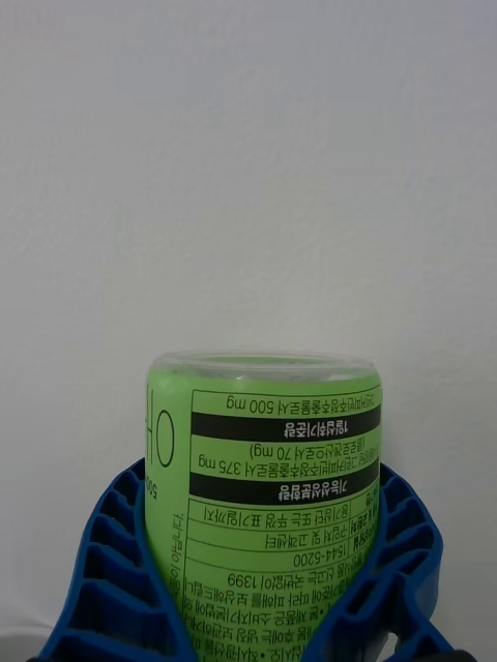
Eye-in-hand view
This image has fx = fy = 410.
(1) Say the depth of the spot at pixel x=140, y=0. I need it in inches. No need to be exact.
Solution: 7in
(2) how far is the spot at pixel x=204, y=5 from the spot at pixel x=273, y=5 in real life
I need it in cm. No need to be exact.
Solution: 3cm
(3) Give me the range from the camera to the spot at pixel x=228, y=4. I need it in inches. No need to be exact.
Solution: 7in
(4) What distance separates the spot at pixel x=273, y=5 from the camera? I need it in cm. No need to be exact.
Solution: 17cm
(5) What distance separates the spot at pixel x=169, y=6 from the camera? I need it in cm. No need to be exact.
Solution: 19cm
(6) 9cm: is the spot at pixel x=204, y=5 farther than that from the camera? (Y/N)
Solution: Y
